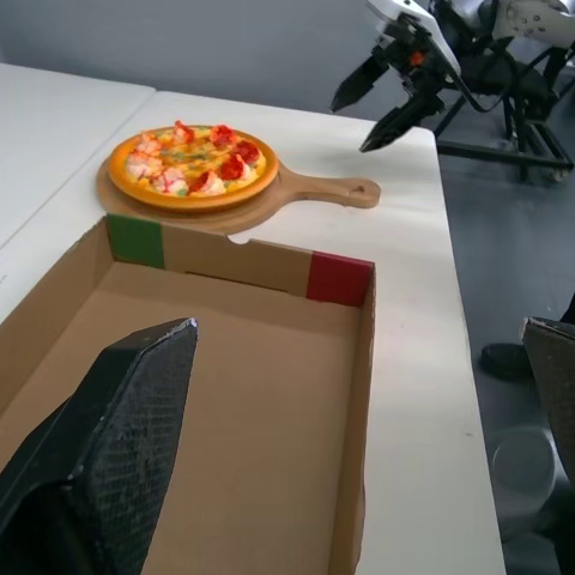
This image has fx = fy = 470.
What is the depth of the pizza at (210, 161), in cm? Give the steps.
True size ≈ 12.9 cm
Opposite edges: (127, 154), (266, 167)
Size in pixels = √((266 − 127)² + (167 − 154)²) = 140 px
Depth = focal length × true size / size in pixels = 470 × 12.9 / 140 = 43.3 cm
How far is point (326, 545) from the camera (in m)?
0.241
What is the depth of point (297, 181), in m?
0.487
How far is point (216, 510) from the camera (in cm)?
24.5
